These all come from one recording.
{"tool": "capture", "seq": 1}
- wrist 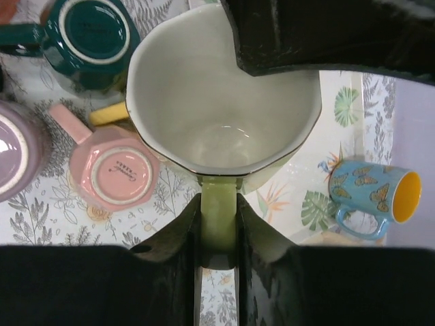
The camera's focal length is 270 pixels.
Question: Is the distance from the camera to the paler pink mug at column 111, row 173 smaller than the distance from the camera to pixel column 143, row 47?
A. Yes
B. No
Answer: B.

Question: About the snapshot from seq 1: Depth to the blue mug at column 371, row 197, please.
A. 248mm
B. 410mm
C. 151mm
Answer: B.

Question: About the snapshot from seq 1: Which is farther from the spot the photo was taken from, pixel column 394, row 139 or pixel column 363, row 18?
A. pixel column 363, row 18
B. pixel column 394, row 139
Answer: B.

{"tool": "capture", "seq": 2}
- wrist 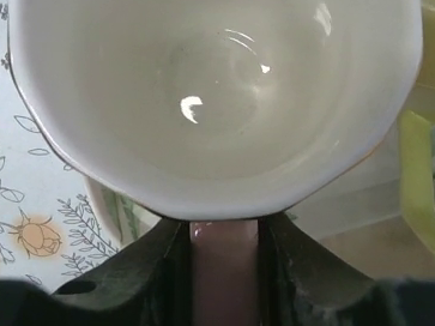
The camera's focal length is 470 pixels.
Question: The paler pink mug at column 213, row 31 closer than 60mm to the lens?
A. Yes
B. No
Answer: B.

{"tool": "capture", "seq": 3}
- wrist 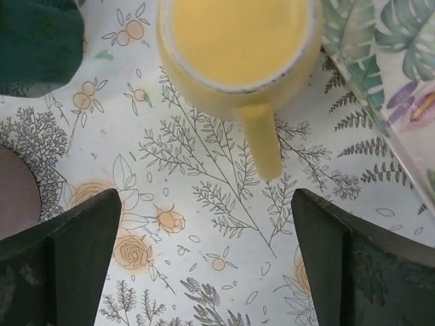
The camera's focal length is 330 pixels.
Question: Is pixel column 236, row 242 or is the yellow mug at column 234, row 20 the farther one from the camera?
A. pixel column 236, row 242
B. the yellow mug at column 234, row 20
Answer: A.

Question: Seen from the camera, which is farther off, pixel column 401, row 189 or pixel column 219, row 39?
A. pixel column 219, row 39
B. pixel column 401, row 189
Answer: B.

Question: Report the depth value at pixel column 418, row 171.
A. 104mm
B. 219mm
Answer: B.

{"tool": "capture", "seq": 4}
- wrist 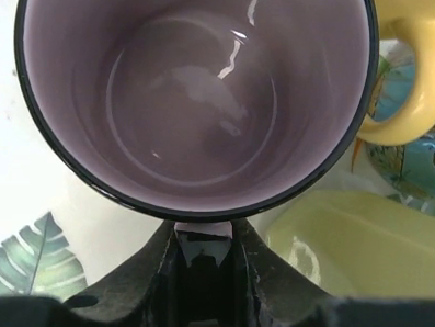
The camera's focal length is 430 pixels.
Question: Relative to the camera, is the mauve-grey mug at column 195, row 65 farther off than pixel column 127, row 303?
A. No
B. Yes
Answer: B.

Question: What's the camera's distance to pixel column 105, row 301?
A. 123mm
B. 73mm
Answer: B.

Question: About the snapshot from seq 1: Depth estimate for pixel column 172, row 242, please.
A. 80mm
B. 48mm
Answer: A.

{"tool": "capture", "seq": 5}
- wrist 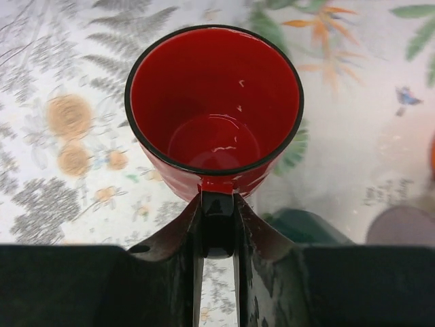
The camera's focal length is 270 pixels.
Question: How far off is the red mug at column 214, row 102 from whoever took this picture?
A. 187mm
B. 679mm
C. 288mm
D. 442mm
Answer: A.

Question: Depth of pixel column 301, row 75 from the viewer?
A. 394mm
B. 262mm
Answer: B.

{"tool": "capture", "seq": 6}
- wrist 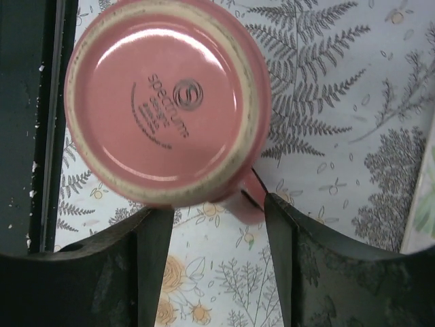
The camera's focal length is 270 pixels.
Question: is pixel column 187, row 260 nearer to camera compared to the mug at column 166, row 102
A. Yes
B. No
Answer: B.

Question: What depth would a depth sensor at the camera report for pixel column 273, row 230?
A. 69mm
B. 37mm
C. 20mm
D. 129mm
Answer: D.

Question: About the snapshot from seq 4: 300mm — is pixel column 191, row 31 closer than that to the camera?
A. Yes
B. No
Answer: A.

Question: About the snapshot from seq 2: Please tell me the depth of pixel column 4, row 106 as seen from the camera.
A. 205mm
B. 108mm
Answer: A.

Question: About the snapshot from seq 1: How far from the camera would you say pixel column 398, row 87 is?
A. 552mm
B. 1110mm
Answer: A.

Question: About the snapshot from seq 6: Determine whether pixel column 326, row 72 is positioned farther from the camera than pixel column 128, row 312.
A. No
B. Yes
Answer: B.

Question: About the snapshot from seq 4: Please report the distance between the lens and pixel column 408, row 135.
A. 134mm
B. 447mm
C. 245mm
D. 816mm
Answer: A.

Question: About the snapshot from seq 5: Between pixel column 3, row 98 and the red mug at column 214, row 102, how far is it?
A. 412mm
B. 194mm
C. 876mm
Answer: B.

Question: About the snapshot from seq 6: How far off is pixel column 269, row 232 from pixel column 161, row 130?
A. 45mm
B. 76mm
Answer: B.

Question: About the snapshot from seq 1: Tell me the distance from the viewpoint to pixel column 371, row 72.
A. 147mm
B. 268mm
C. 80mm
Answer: C.

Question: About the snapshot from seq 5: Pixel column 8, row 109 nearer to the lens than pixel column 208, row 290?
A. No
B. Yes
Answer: B.

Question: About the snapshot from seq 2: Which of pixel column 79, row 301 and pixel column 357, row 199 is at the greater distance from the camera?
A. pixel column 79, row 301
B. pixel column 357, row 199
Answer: B.

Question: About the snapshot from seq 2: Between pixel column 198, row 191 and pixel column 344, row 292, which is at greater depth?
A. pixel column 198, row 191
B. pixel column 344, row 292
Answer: A.

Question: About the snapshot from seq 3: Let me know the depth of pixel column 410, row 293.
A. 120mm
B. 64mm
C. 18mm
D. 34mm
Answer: B.

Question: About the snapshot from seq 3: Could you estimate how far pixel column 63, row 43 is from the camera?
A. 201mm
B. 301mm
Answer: A.

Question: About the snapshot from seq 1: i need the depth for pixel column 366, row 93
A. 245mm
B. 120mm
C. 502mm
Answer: C.

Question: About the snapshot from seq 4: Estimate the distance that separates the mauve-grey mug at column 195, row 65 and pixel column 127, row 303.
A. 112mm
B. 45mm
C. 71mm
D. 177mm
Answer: A.

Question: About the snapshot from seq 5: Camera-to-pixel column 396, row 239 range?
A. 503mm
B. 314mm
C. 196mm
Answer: B.

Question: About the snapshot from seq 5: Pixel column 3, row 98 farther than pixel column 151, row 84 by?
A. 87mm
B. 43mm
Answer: A.

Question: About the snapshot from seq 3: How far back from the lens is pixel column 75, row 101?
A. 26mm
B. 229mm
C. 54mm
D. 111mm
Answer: B.

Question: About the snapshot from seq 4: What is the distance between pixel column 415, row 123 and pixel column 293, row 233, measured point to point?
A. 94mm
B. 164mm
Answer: A.

